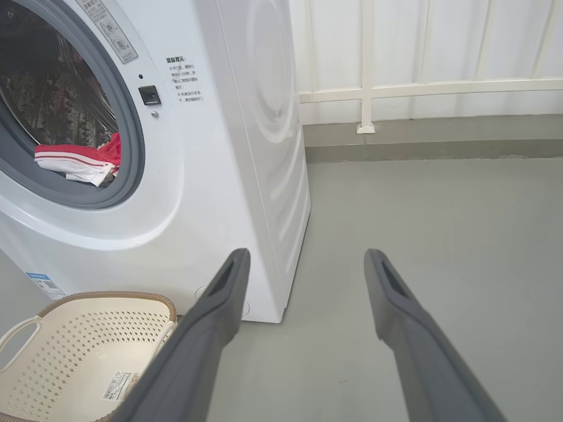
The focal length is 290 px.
Prompt: I need to know which of point <227, 156> and point <332, 119> is farther from the camera.
Response: It's point <332, 119>.

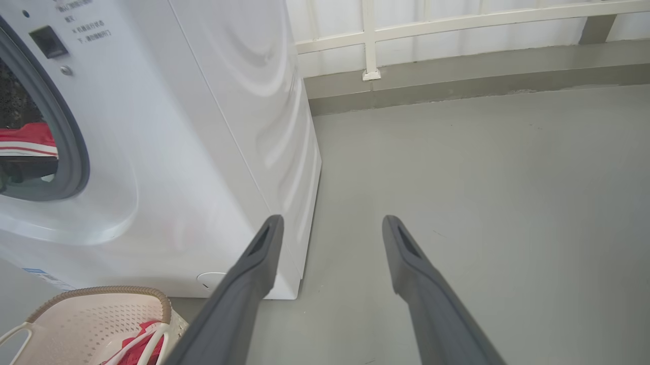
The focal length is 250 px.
Prompt: I need to know which of point <392, 179> and point <80, 182> is farther from the camera.
Response: It's point <392, 179>.

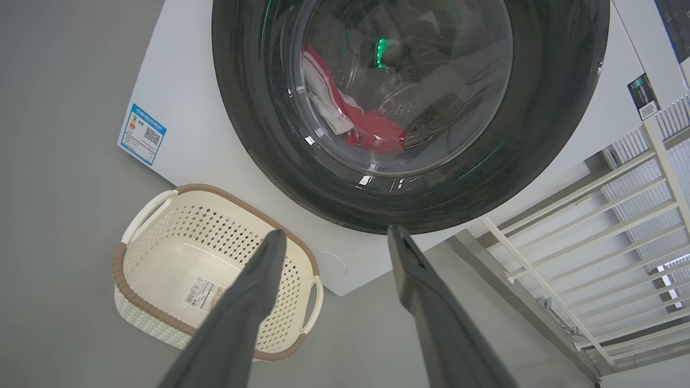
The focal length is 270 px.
Prompt: I need to know which of point <124, 170> and point <227, 26> is farther from the camera.
Response: It's point <124, 170>.

